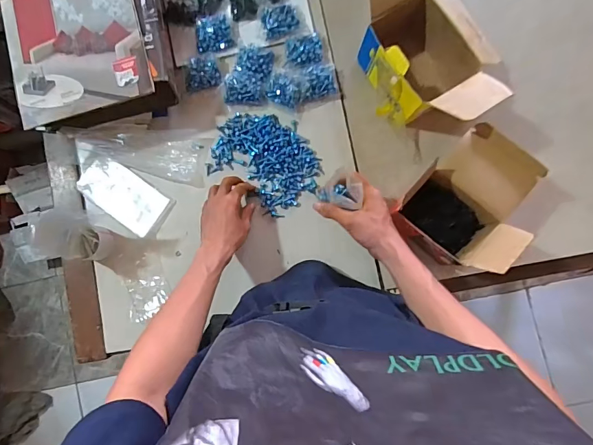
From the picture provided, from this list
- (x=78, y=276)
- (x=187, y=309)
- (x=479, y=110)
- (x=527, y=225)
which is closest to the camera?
(x=187, y=309)

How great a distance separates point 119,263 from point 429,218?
505 mm

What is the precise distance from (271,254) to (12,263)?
126.9 centimetres

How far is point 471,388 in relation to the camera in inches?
10.70

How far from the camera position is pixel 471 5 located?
0.730 meters

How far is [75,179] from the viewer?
661 mm

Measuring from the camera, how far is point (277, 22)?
2.163ft

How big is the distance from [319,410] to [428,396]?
7.4 cm

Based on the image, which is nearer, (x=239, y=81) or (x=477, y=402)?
(x=477, y=402)

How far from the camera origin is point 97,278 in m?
0.629

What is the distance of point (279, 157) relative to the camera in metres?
0.658

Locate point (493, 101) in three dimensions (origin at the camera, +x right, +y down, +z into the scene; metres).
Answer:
(0.250, -0.156, 0.551)

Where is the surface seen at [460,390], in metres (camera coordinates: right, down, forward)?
(0.106, 0.111, 0.271)

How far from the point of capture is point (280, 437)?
0.730 ft

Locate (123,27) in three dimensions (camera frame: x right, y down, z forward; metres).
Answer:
(-0.264, -0.296, 0.566)

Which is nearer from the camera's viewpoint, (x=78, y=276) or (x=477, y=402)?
(x=477, y=402)

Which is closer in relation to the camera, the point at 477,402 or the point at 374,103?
the point at 477,402

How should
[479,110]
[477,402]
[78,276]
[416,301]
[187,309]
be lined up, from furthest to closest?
[78,276]
[479,110]
[416,301]
[187,309]
[477,402]

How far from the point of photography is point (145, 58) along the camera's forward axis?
0.563m

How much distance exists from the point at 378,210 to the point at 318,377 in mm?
306

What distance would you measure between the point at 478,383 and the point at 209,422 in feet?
0.590

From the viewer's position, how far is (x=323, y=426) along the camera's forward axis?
0.783ft

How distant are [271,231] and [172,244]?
0.561 feet
